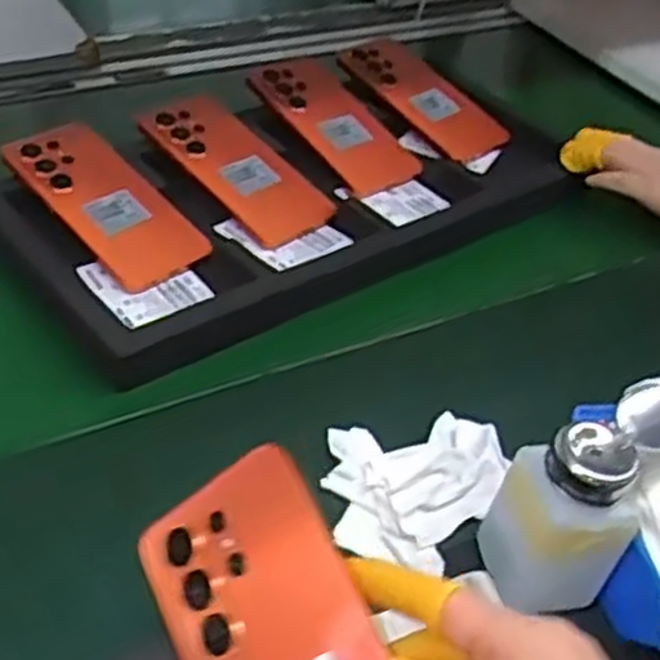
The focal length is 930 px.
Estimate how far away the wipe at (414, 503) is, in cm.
53.4
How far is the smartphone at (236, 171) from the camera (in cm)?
74.2
